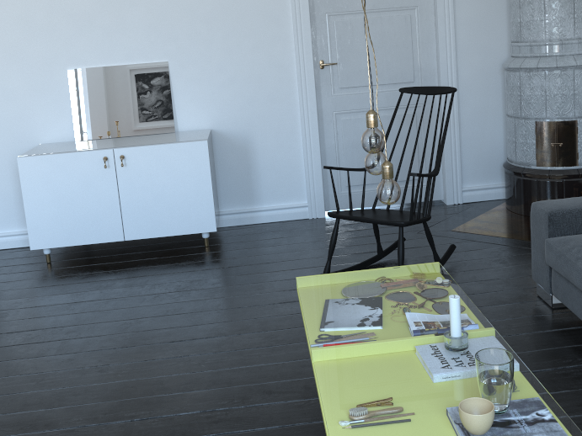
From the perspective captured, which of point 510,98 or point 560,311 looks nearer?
point 560,311

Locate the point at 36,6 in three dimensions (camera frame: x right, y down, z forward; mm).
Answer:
(-1747, -1455, 5055)

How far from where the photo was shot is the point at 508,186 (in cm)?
522

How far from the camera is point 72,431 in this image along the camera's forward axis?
2864 mm

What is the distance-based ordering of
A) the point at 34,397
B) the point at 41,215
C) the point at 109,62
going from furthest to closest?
1. the point at 109,62
2. the point at 41,215
3. the point at 34,397

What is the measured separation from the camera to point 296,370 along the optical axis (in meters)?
3.17

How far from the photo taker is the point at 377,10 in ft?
17.2

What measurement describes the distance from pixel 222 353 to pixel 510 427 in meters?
8.27

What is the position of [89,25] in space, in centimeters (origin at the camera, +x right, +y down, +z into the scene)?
(-140, -134, 511)

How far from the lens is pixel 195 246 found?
5.09m

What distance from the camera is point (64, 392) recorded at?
318cm

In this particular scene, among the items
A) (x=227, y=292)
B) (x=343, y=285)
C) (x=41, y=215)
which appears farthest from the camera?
(x=343, y=285)

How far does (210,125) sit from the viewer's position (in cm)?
533

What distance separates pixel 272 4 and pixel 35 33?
165cm

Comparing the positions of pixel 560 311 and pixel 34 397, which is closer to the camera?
pixel 34 397

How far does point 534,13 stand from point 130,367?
3350 mm

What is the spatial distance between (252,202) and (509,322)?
251 cm

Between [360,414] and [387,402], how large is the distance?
42 cm

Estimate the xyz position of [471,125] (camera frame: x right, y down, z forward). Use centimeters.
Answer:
(135, -69, 545)

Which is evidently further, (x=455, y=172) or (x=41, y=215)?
(x=455, y=172)

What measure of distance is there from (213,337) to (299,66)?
2.37m

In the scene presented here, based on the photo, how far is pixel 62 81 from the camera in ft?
17.0

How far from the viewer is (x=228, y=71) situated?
524 centimetres
